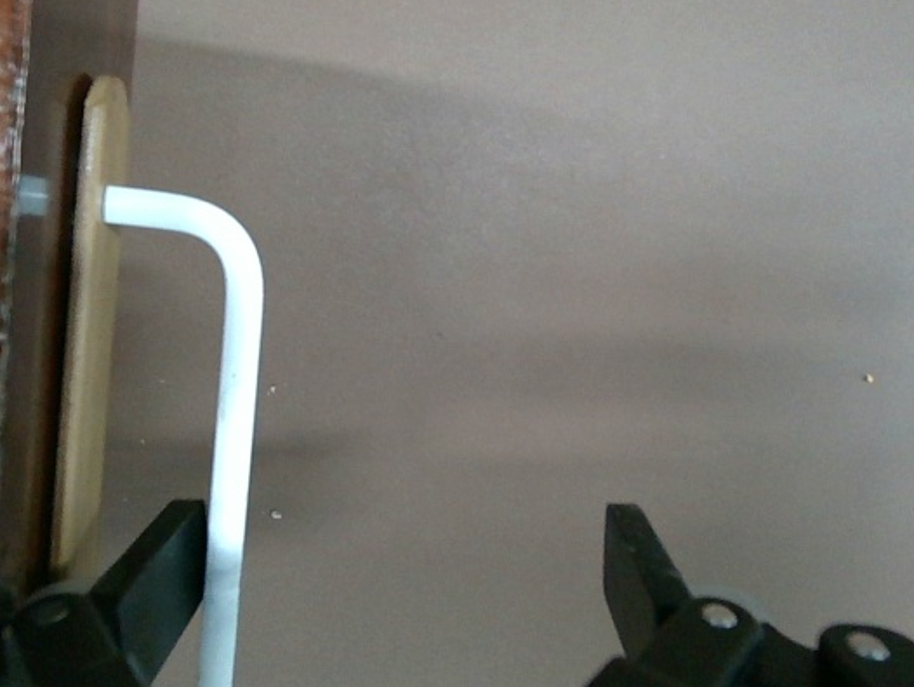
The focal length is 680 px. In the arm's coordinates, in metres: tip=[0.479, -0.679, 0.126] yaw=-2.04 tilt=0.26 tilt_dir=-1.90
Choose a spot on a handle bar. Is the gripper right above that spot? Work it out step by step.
Handle bar: pixel (237, 390)
Spot straight below the gripper: (347, 421)
Error right in the picture ≈ -0.038 m
Error up in the picture ≈ 0.046 m
Picture right, in the arm's axes = (cos(yaw), sin(yaw)) = (cos(-2.04), sin(-2.04)) = (-0.452, -0.892)
Picture up, in the arm's axes = (-sin(yaw), cos(yaw)) = (0.892, -0.452)
Move = error right * picture right + error up * picture up = -0.038 * (-0.452, -0.892) + 0.046 * (0.892, -0.452) = (0.058, 0.013) m
Target = tip + move = (0.479, -0.679) + (0.058, 0.013) = (0.537, -0.666) m
Distance to move = sqrt(0.058^2 + 0.013^2) = 0.059 m
Lined up (within 0.02 m)? 0.059 >= 0.02, so no
